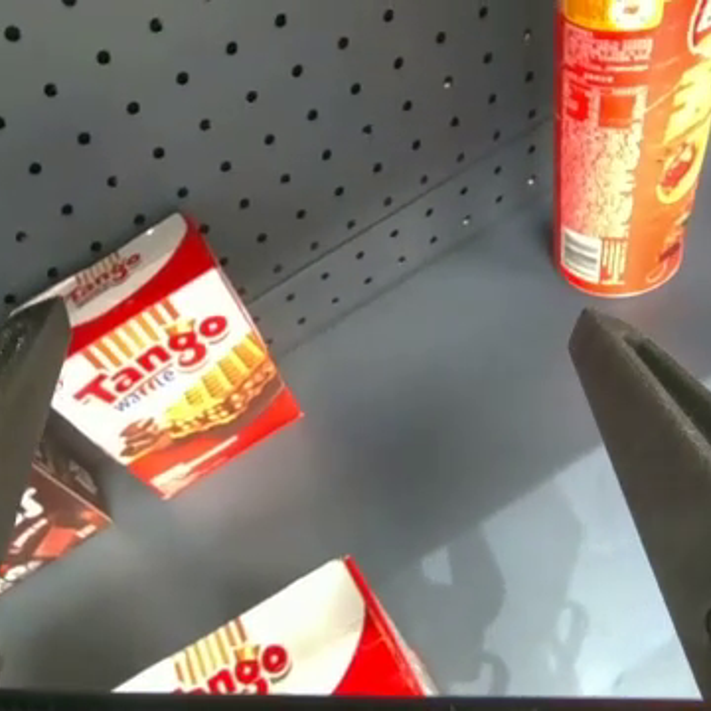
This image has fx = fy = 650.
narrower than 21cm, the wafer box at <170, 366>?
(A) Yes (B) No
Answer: A
